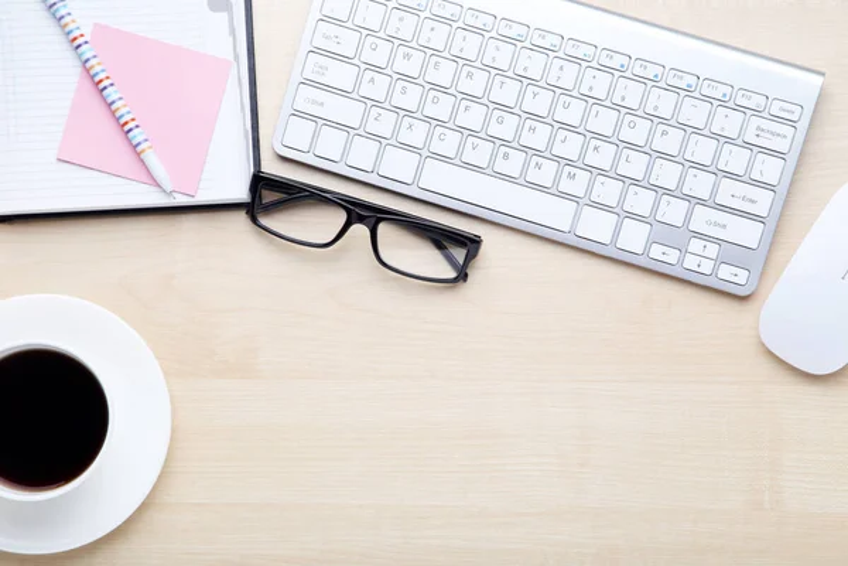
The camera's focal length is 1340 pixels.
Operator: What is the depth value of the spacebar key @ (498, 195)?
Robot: 75 cm
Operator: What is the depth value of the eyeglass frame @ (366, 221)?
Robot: 75 cm
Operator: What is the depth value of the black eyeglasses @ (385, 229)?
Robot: 77 cm
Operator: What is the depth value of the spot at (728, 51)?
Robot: 75 cm
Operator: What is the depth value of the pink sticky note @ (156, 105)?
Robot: 76 cm
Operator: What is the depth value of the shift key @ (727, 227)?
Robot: 75 cm
